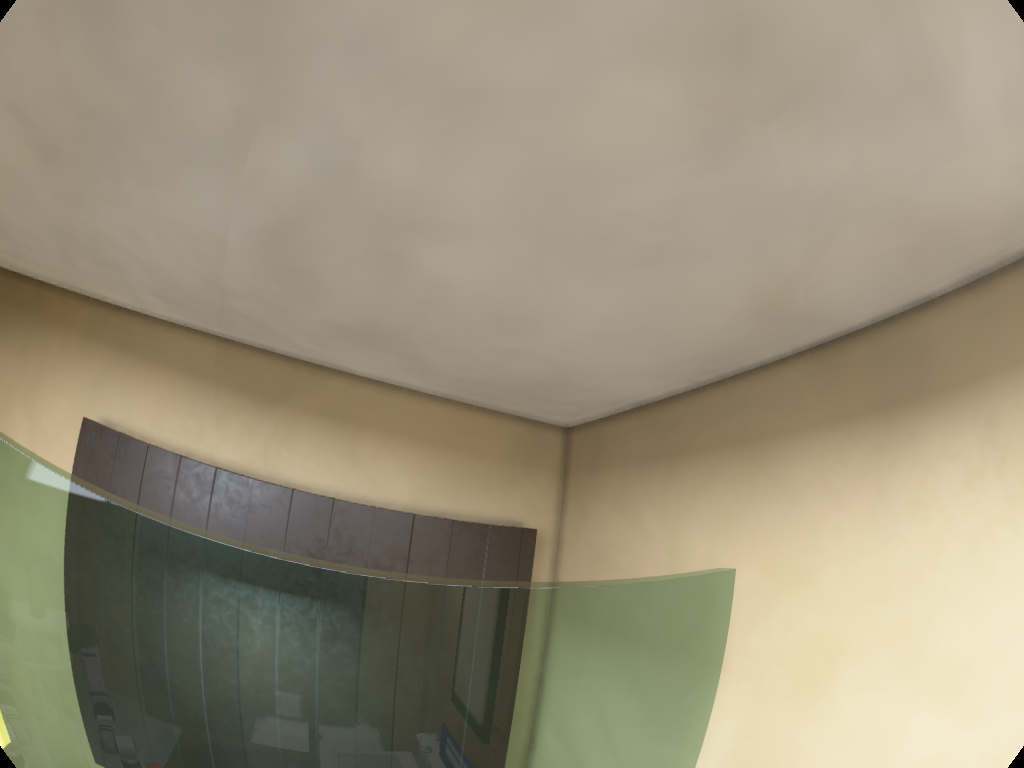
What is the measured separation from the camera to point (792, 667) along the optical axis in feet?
1.467

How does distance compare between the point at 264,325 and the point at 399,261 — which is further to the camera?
the point at 264,325

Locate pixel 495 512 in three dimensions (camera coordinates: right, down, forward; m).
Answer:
(-0.057, 0.442, 1.249)

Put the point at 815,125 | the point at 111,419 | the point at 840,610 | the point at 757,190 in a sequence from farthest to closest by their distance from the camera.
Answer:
the point at 111,419 → the point at 840,610 → the point at 757,190 → the point at 815,125

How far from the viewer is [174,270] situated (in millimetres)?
609

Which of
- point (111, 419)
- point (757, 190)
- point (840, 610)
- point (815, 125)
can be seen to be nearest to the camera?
point (815, 125)

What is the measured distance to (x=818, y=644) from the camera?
0.424 meters

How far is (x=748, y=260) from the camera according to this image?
46.0 centimetres

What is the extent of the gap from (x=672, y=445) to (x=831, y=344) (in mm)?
506

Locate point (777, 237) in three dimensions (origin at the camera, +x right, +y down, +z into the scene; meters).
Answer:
(0.364, -0.201, 0.402)

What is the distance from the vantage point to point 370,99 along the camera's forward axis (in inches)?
11.84

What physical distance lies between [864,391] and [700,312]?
15.26 inches

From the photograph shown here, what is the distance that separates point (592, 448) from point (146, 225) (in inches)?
56.08

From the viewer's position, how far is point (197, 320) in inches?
34.03

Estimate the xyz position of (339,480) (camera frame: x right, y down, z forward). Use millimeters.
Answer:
(-528, 295, 1050)

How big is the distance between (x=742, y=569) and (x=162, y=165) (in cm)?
132.5

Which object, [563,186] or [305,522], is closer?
[563,186]

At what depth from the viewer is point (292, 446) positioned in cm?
100.9

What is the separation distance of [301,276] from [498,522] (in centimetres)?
98.5

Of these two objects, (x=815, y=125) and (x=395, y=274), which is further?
(x=395, y=274)

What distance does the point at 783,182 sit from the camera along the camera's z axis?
31.9cm

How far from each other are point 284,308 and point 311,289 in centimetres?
15.2

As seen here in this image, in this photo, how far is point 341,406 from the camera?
1112 mm
